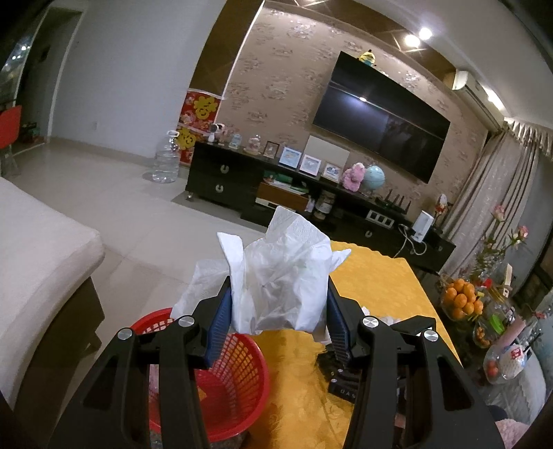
* **the crumpled white paper wad seen at column 280, row 273 depth:** 105mm.
* **spatial distance the spot at pixel column 282, row 193 to the spot at pixel column 180, row 101:** 1252mm.
* **camera range to the spot at pixel column 195, row 347:** 63mm.
